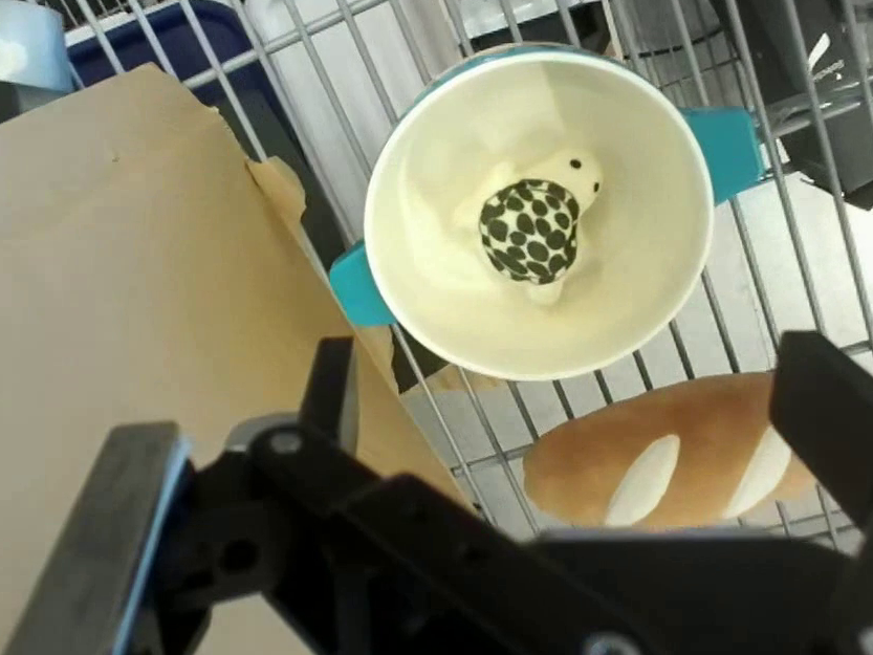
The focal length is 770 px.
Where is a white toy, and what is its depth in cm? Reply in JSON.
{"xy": [521, 210], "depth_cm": 32.3}
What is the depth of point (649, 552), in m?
0.093
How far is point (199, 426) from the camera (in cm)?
28.2
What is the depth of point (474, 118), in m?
0.301
